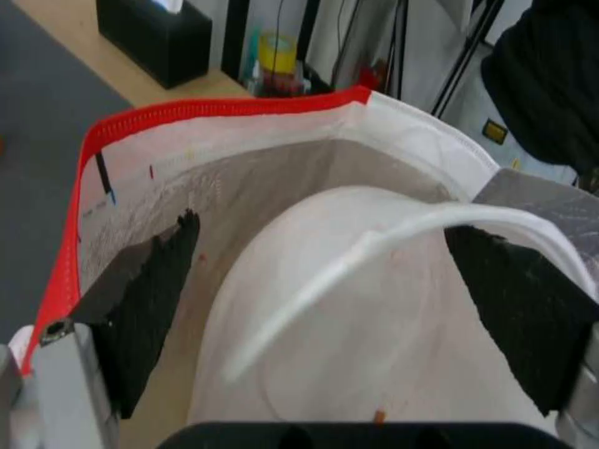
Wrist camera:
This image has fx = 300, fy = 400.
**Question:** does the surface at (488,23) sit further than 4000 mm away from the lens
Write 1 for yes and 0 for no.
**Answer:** 0

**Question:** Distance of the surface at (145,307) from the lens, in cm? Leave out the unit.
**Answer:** 8.3

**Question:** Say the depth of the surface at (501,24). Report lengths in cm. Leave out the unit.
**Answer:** 203.4

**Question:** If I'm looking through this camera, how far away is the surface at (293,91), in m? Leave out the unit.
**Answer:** 0.974

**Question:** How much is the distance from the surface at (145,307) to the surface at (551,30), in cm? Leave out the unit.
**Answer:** 87.1

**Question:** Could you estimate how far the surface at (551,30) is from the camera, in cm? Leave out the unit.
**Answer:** 64.0

